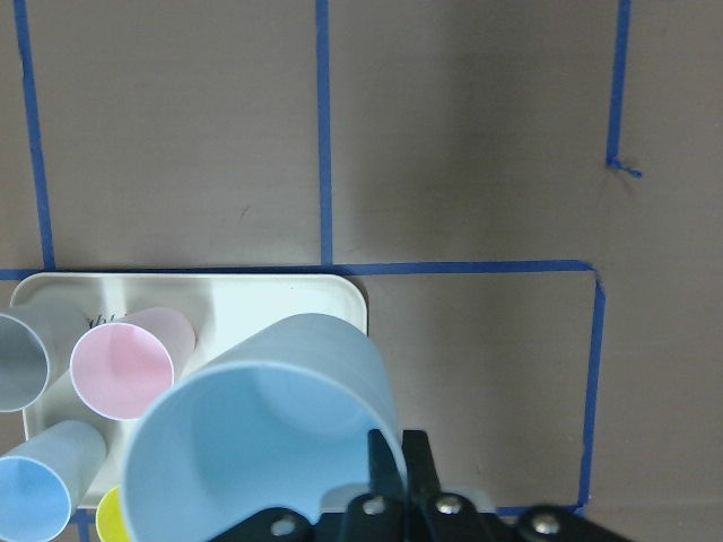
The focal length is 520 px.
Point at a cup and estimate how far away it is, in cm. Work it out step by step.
Pixel: (129, 358)
Edges: (84, 403), (176, 311)
Size in pixels = √((176 − 84)² + (403 − 311)²) = 130 px
True size ≈ 9.9 cm
Depth = focal length × true size ÷ size in pixels = 520 × 9.9 ÷ 130 = 39.6 cm
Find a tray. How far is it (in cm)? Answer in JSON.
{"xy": [227, 307], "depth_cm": 46.0}
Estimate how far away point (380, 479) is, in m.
0.13
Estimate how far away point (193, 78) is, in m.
0.42
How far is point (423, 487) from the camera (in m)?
0.12
